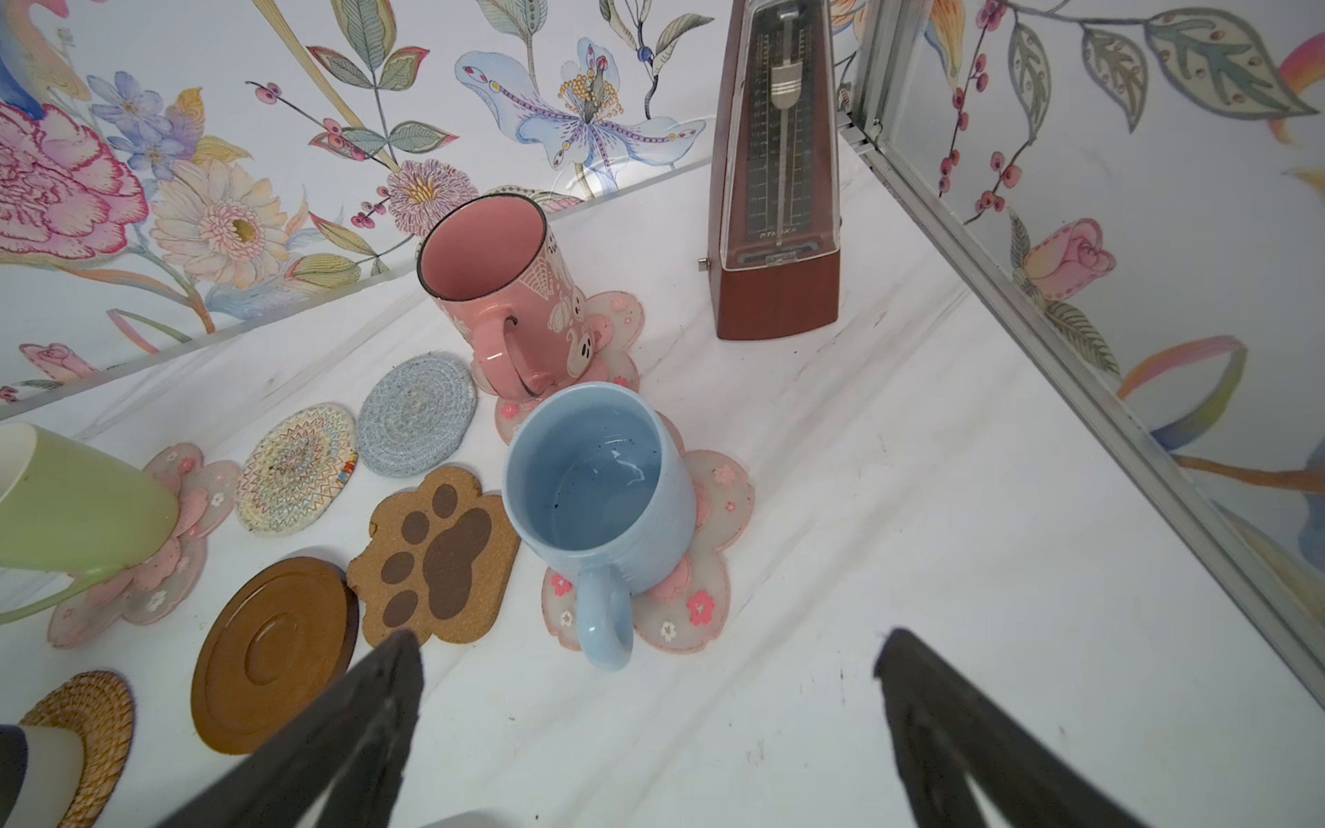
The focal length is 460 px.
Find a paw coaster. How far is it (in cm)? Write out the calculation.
Position in the image: (430, 573)
Edges: (430, 473), (435, 635)
Size in the image = sqrt((435 - 430)**2 + (635 - 473)**2) = 162 px
True size ~ 10.7 cm
Distance from the camera = focal length * true size / size in the image = 460 * 10.7 / 162 = 30.4 cm
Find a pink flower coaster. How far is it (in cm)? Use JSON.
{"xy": [140, 596], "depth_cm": 35.2}
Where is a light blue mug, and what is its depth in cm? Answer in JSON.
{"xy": [595, 490], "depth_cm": 32.0}
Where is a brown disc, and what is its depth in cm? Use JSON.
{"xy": [278, 648], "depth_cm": 30.9}
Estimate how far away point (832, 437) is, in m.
0.313
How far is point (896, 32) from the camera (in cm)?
42.2
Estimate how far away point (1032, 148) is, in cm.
34.6
